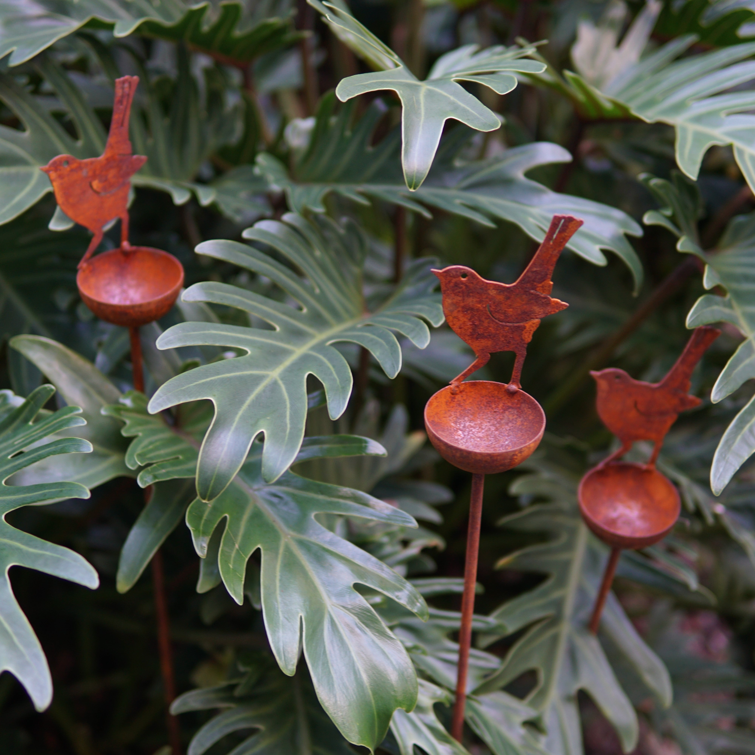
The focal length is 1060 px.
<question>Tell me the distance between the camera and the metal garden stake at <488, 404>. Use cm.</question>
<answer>67.6</answer>
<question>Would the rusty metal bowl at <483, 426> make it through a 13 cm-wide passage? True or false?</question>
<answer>true</answer>
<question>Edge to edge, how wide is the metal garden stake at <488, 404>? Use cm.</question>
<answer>6.5</answer>
